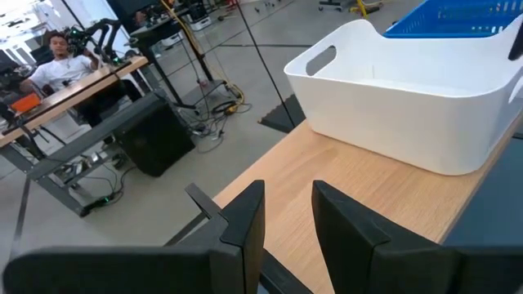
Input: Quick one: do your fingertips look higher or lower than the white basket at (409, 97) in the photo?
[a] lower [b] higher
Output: a
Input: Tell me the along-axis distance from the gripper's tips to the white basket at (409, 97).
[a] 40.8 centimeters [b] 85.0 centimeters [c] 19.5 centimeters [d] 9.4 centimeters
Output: d
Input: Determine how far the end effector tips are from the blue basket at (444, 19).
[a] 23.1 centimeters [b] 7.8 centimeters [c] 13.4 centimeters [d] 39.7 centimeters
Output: d
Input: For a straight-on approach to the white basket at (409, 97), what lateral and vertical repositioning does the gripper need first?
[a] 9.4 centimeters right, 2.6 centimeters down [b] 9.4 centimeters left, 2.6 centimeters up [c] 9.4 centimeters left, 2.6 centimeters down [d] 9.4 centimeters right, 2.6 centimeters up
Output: d
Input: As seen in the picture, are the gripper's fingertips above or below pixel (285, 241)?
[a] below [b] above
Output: b
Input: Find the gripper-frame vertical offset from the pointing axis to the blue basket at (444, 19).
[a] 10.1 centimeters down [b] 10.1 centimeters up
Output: b
